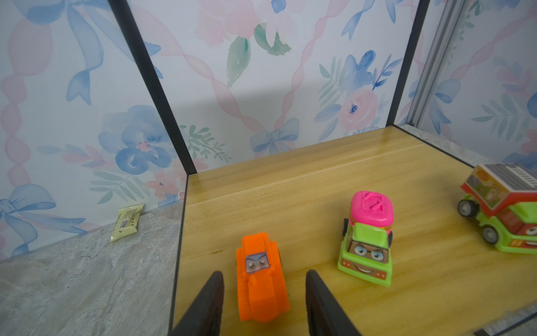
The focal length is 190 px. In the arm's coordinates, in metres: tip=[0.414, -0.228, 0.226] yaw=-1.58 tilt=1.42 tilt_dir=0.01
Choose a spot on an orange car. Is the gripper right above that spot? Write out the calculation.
Orange car: pixel (263, 300)
Where the gripper would land: (265, 294)
Offset right in the image ≈ -0.001 m
Offset up in the image ≈ -0.002 m
Image right, in the arm's axes = (cos(yaw), sin(yaw)) = (cos(-1.58), sin(-1.58)) = (-0.009, -1.000)
Image up, in the arm's axes = (-sin(yaw), cos(yaw)) = (1.000, -0.009)
Move = offset right × image right + offset up × image up = -0.001 × (-0.009, -1.000) + (-0.002) × (1.000, -0.009) = (-0.002, 0.001) m
Goal = tip + move = (0.414, -0.228) + (-0.002, 0.001) = (0.412, -0.227) m
Length of the move = √((-0.002)² + 0.001²) = 0.002 m
Lined up (within 0.02 m)? 0.002 < 0.02, so yes
